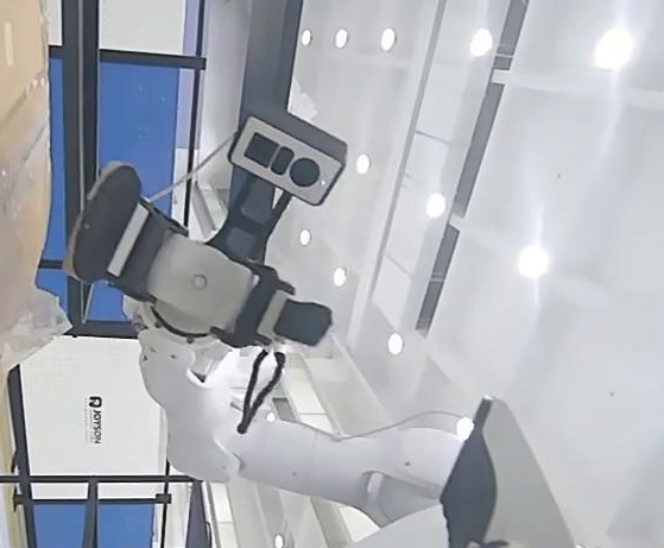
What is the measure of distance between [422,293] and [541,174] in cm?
150.7

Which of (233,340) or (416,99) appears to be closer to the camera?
(233,340)

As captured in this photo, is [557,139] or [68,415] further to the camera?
[557,139]

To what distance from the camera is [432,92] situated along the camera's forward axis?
626.4cm

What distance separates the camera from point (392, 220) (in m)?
6.591

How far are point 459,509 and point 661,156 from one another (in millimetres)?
5386

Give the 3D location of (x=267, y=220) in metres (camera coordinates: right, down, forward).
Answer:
(-0.042, -0.035, 0.389)

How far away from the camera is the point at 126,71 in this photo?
109.86 inches

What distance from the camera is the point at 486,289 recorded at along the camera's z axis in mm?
5741

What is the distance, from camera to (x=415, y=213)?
645.6 cm

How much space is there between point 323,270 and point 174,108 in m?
4.397

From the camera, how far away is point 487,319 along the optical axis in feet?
18.865

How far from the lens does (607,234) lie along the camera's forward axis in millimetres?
5159

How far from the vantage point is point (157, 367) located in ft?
1.579

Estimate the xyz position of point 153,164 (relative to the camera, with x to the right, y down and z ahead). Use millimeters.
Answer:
(-910, -574, 2956)

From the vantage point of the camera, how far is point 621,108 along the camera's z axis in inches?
199.26

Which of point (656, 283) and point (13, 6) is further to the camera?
point (656, 283)

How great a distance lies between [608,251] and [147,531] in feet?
13.726

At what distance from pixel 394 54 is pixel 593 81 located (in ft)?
6.759

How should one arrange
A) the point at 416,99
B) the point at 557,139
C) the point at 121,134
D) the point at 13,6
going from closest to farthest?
the point at 13,6
the point at 121,134
the point at 557,139
the point at 416,99

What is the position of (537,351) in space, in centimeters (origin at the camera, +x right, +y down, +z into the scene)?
(176.7, 68.7, 537.1)

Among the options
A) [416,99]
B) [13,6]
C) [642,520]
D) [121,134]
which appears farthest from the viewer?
[416,99]

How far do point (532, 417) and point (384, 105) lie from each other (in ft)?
11.522
